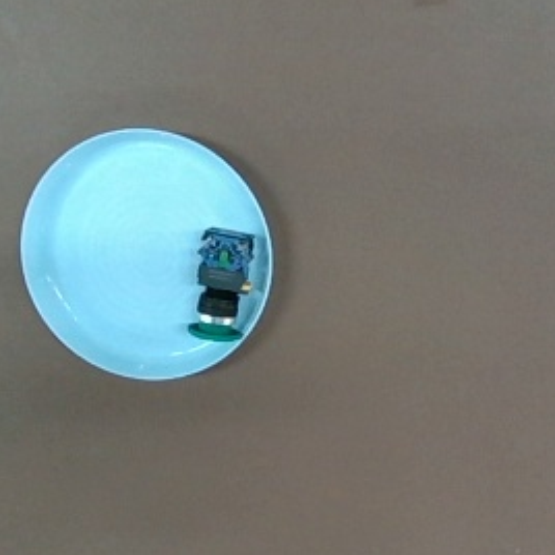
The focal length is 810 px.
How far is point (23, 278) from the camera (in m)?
0.609
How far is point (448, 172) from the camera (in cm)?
57.6
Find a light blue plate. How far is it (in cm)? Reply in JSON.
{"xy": [121, 210], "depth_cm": 59.2}
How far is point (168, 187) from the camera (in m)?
0.587
